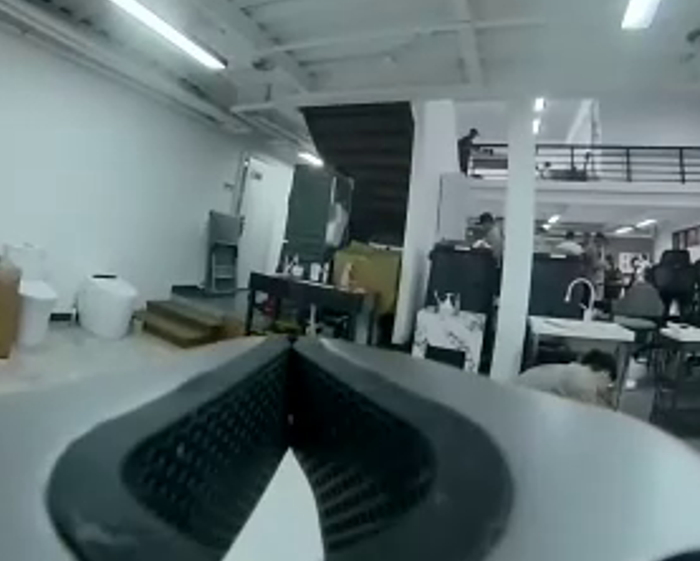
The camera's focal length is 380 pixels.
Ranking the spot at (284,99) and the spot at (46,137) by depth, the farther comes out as the spot at (284,99).
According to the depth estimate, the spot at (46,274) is 2.87 m from the camera.
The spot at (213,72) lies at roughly 3.30 m from the camera.
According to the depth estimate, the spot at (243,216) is 5.14 m from the camera.
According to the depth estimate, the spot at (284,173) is 5.93 m from the camera.
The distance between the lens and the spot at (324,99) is 3.43 m.
